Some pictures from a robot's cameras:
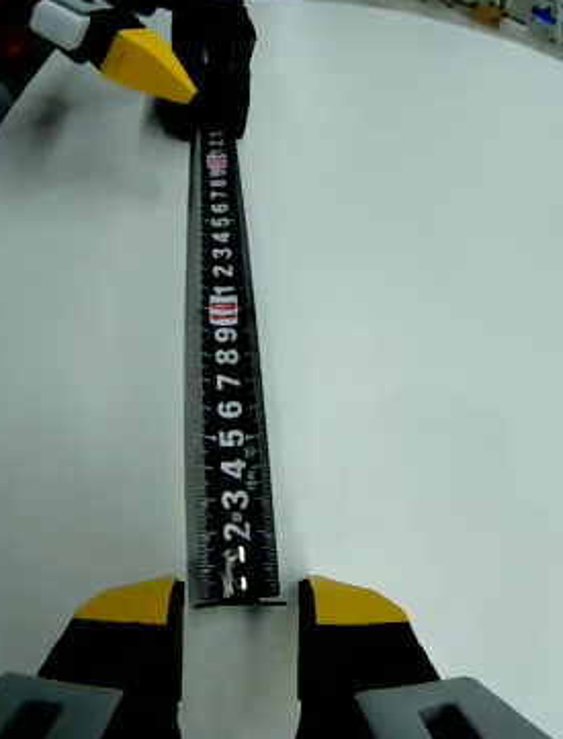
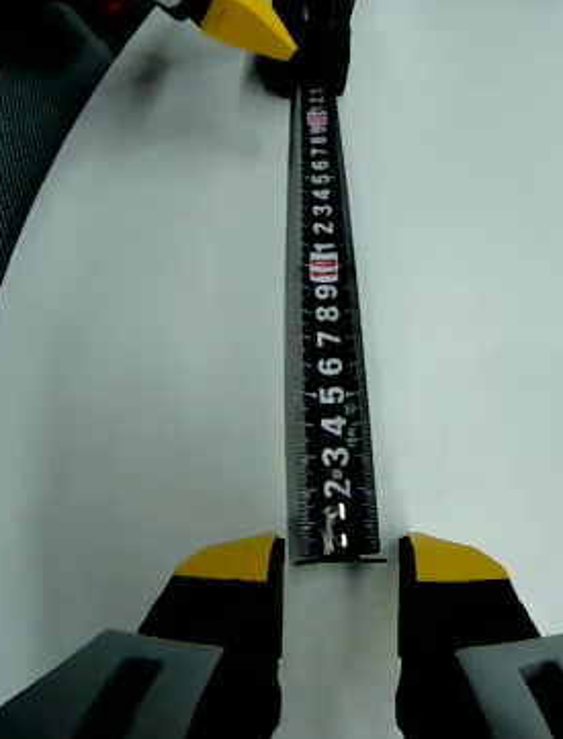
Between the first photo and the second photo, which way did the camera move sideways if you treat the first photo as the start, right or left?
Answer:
Left
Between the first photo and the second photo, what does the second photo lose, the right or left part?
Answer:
Right
